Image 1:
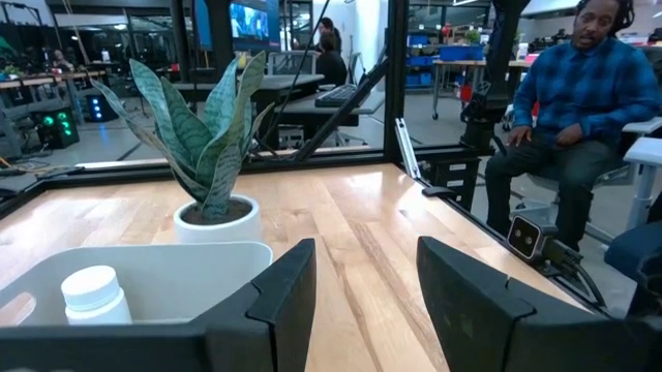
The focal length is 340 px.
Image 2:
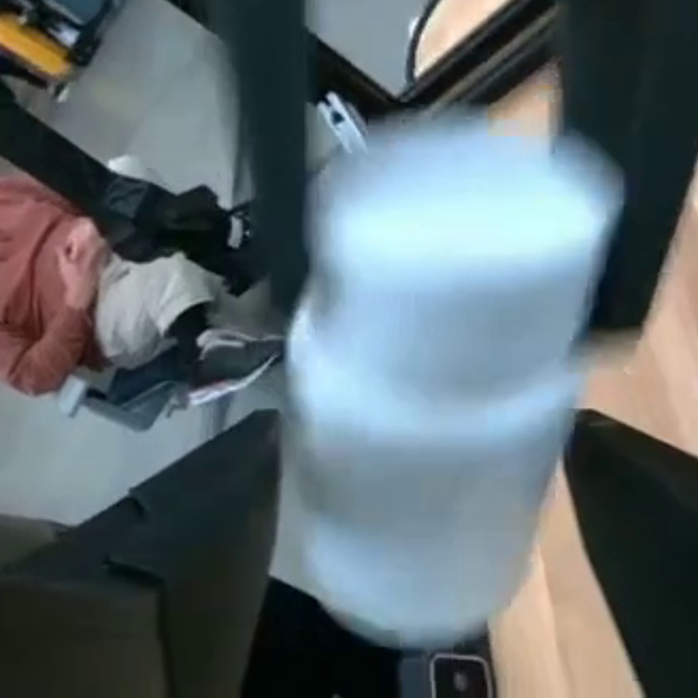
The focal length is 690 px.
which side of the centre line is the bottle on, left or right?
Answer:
right
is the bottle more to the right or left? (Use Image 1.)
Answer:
left
